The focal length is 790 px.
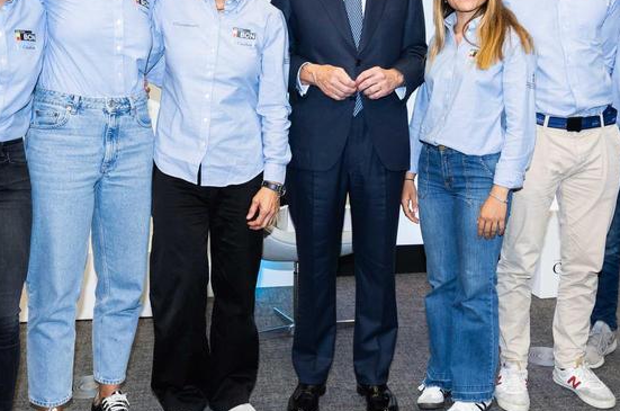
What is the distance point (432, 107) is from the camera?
2.76 metres

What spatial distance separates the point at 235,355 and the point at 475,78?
126 centimetres

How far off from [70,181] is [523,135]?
1.47 meters

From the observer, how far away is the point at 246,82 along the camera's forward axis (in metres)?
2.55

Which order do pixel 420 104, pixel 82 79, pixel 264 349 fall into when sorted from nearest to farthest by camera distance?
pixel 82 79 → pixel 420 104 → pixel 264 349

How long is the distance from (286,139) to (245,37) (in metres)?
0.36

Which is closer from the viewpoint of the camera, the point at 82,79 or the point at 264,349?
the point at 82,79

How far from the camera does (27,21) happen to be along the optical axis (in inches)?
90.6

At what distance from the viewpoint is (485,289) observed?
108 inches

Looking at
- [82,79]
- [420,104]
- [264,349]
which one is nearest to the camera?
[82,79]

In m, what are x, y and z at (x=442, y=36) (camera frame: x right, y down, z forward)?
(0.47, -0.60, 2.73)

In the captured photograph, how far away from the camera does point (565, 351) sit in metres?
3.08

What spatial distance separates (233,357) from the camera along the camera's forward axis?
2805 mm

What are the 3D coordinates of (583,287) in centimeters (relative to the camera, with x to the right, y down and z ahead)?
(105, 31, 302)

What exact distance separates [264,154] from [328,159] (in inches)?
8.5

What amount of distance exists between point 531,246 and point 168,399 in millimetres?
1384

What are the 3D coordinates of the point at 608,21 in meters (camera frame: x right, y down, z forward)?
(1.11, -0.68, 2.84)

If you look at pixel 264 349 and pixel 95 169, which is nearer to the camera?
pixel 95 169

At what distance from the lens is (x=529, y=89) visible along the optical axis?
262 centimetres

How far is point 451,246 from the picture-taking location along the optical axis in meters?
2.77

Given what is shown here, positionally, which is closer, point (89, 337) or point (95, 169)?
point (95, 169)

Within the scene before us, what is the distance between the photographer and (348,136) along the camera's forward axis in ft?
8.79

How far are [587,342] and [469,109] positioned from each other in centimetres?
138
